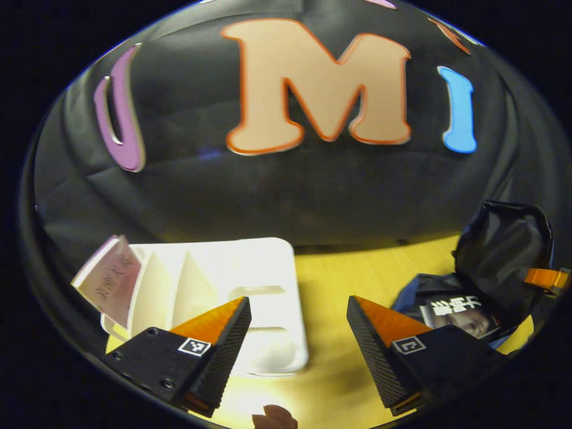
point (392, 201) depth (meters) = 0.383
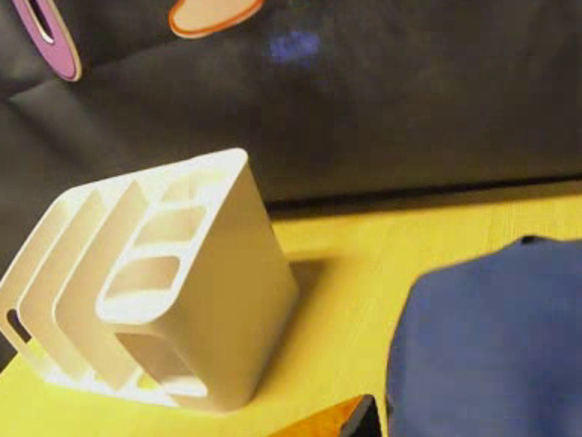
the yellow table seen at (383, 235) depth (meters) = 0.602
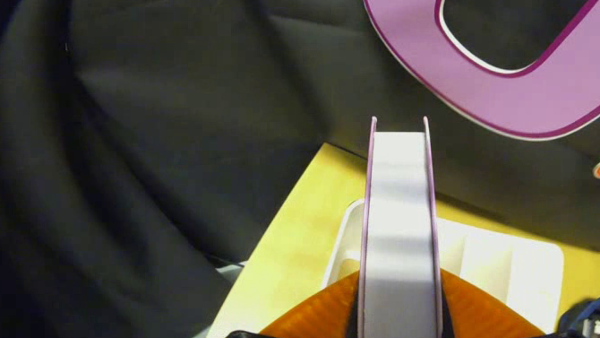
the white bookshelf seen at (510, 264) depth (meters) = 0.310
